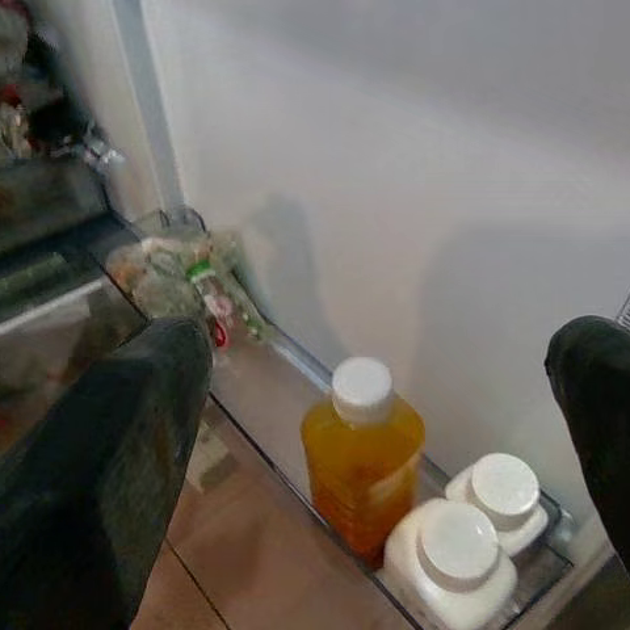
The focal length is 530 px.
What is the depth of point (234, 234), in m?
0.517
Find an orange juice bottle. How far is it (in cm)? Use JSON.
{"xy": [362, 452], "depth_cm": 27.8}
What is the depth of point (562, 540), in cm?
31.6
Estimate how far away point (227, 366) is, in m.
0.511
